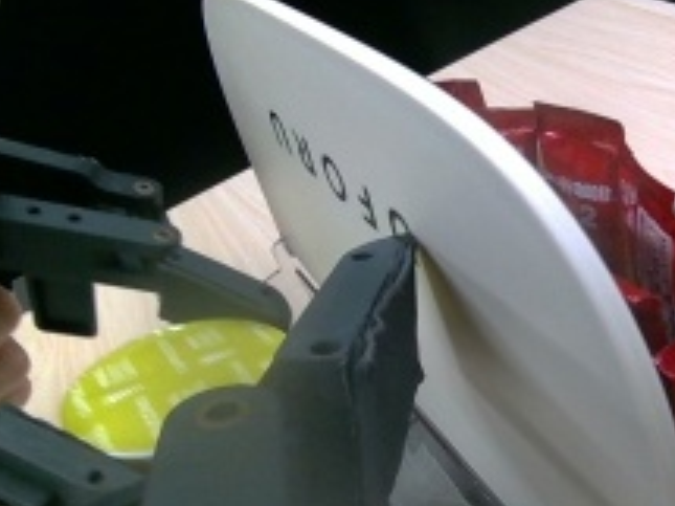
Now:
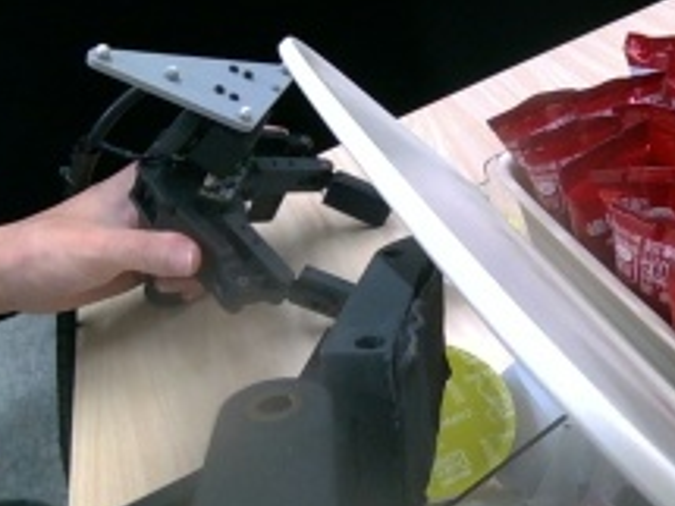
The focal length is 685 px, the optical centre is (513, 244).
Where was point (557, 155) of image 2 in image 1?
hidden
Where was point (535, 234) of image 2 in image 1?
hidden
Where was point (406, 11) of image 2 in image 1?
hidden
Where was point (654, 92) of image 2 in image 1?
hidden
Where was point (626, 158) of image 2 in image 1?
hidden
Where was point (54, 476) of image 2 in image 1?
out of view
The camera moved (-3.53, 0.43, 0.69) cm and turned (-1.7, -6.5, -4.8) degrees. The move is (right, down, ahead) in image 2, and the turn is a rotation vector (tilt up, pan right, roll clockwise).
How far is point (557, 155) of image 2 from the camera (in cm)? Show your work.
Same point in image 1: hidden, so can't triangulate
Depth by eye ≈ 18.0 cm
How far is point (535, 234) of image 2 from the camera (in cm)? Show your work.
Same point in image 1: hidden, so can't triangulate
Depth by eye ≈ 19.5 cm
